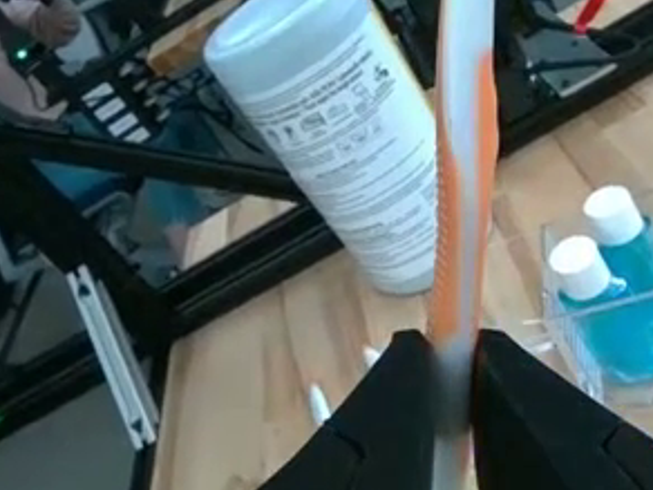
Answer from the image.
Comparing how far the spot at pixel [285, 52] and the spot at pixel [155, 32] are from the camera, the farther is the spot at pixel [155, 32].
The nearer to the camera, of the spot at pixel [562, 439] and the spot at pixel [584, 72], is the spot at pixel [562, 439].
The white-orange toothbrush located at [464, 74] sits 0.086m from the camera.
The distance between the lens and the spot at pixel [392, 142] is 0.453m.
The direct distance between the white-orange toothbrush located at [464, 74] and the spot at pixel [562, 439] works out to 0.043m.
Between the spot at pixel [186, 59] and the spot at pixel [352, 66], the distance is 1.222m.
